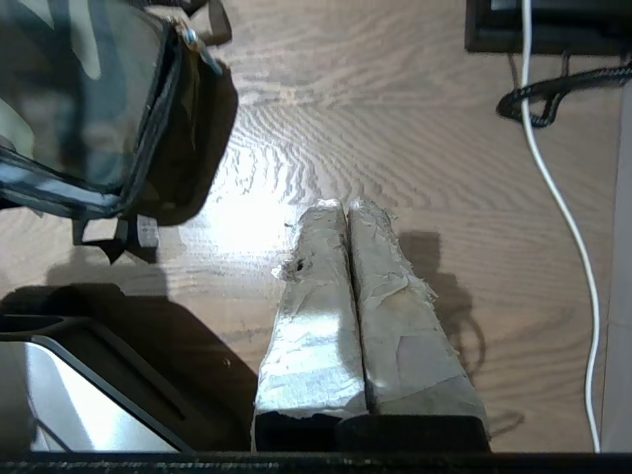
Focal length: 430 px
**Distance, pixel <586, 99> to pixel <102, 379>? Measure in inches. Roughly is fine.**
About 26 inches, straight-line.

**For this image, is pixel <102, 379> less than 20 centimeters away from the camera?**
no

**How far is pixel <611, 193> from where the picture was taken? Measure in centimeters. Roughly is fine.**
The camera is 58 centimeters from pixel <611, 193>.

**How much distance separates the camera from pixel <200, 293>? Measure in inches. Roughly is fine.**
It's roughly 23 inches from the lens.

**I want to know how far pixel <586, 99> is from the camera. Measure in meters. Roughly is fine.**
About 0.57 meters from the camera.

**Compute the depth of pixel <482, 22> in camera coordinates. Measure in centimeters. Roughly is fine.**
Pixel <482, 22> sits about 52 centimeters away.

